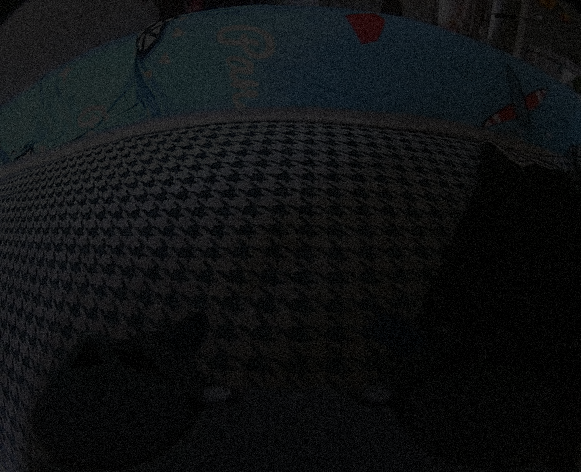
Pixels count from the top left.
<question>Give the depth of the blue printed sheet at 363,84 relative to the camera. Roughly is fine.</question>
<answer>About 34cm.</answer>
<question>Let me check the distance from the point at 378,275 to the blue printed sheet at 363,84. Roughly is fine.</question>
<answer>About 30cm.</answer>
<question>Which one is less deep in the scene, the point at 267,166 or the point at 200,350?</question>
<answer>Should be the point at 200,350.</answer>
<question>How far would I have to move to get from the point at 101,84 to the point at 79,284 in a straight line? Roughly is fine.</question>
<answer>Close to 36cm.</answer>
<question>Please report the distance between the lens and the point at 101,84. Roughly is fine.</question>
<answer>Close to 30cm.</answer>
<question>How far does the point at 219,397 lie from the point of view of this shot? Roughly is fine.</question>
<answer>Close to 6cm.</answer>
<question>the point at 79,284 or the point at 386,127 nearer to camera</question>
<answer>Pretty sure it's the point at 79,284.</answer>
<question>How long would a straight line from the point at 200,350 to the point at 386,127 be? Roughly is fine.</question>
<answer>roughly 34cm</answer>
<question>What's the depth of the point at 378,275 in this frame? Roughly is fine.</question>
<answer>About 20cm.</answer>
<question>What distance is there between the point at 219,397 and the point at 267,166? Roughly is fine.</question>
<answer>That's roughly 24cm.</answer>
